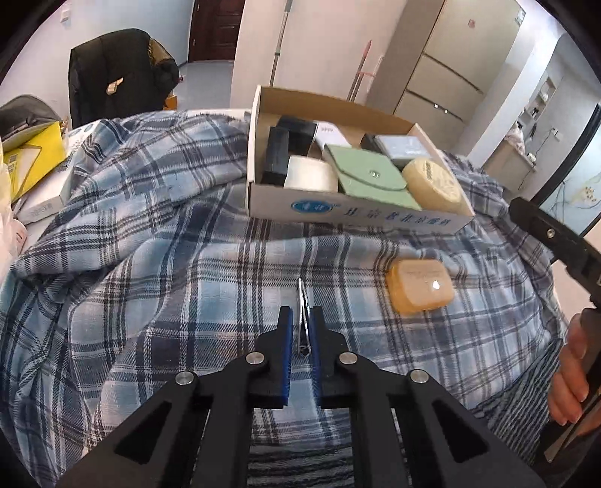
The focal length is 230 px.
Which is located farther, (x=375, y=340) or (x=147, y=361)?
(x=375, y=340)

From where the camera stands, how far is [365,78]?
1.20 m

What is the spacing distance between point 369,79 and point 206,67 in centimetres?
278.6

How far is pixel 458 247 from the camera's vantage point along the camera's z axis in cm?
22.7

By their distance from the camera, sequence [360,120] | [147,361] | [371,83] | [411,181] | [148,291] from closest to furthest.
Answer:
1. [147,361]
2. [148,291]
3. [411,181]
4. [360,120]
5. [371,83]

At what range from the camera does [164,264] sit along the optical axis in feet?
0.44

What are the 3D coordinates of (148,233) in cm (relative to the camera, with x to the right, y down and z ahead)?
(-10.2, -1.4, 13.1)

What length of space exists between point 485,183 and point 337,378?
0.46m

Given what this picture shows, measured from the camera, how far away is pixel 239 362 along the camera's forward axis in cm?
7.1

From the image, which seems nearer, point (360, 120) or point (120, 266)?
point (120, 266)

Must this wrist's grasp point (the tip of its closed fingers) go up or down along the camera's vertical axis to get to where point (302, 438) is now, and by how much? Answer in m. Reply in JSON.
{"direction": "down", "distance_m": 0.070}

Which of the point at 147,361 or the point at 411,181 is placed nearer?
the point at 147,361

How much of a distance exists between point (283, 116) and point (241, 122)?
0.05 meters

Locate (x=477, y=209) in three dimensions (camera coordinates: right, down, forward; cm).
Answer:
(29.0, -7.2, 29.0)

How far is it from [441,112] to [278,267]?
1.42 meters

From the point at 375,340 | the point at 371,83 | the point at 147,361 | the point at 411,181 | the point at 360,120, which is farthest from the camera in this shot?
the point at 371,83

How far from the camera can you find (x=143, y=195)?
0.14 meters

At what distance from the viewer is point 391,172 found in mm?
197

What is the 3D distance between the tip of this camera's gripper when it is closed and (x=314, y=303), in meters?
0.02

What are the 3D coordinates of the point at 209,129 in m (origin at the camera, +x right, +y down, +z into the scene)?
(-0.091, -0.125, 0.195)

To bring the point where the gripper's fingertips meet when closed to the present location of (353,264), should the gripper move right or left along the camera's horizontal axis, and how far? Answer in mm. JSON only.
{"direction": "right", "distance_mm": 41}

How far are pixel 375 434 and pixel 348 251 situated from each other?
13.5 centimetres

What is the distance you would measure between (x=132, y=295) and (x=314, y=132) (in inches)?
8.31

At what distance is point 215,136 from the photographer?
0.645 ft

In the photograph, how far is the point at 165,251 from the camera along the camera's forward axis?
0.13m

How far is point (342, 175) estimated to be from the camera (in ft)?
0.57

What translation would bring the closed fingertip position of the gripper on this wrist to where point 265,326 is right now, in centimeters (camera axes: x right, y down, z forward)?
(-2.1, 1.0, 0.5)
